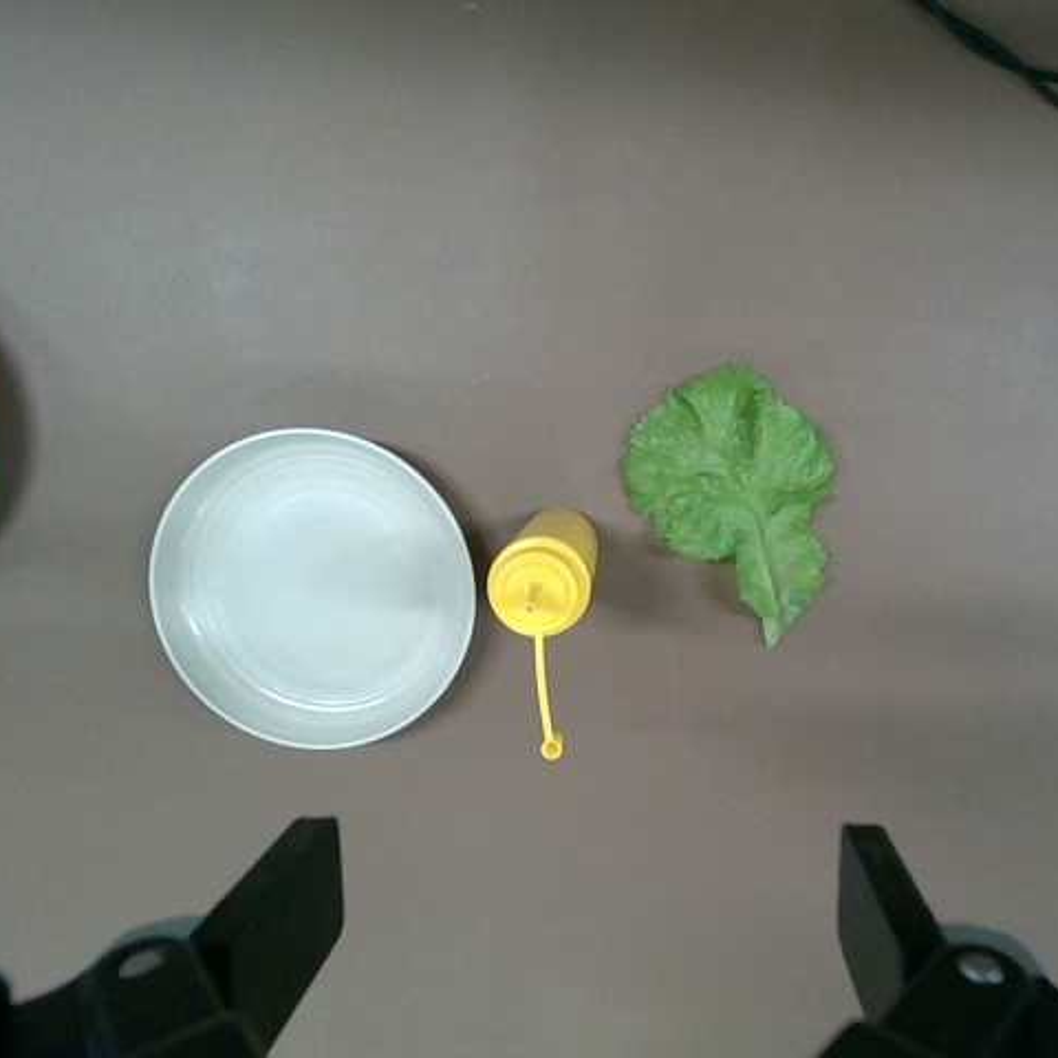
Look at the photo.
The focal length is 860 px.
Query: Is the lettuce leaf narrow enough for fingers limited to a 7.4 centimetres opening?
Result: no
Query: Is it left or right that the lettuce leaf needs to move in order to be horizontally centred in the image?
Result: left
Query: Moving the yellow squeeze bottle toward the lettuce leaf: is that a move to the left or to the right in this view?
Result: right
